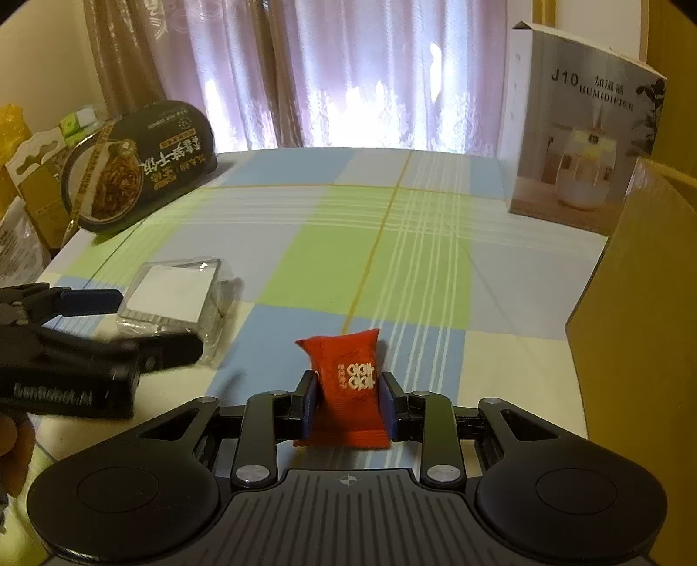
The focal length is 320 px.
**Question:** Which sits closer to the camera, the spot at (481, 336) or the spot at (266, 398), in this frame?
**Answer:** The spot at (266, 398).

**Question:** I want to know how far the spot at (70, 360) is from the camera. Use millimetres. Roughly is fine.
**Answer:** ~88 mm.

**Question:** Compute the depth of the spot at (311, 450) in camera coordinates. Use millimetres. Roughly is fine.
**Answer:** ~146 mm.

